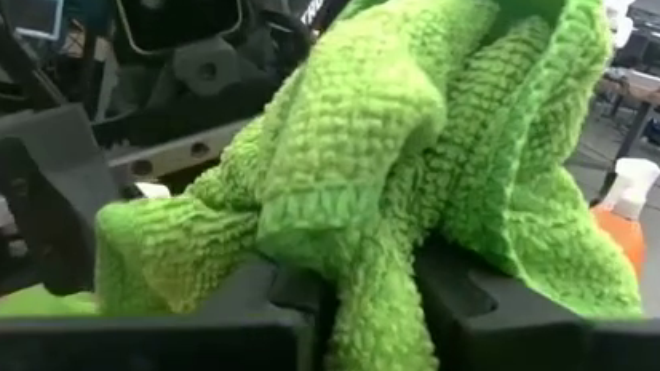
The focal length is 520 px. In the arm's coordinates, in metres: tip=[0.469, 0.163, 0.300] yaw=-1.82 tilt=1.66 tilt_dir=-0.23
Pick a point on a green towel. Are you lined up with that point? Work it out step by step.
Green towel: pixel (368, 227)
Spot straight below the gripper: (349, 205)
Gap right in the image ≈ -0.003 m
Gap up in the image ≈ -0.036 m
Image right, in the arm's axes = (cos(yaw), sin(yaw)) = (cos(-1.82), sin(-1.82)) = (-0.247, -0.969)
Image up, in the arm's axes = (-sin(yaw), cos(yaw)) = (0.969, -0.247)
Move = gap right × image right + gap up × image up = -0.003 × (-0.247, -0.969) + (-0.036) × (0.969, -0.247) = (-0.034, 0.012) m
Target = tip + move = (0.469, 0.163) + (-0.034, 0.012) = (0.435, 0.175) m
Length of the move = √((-0.034)² + 0.012²) = 0.036 m
Lined up (within 0.02 m)? 0.036 ≥ 0.02, so no
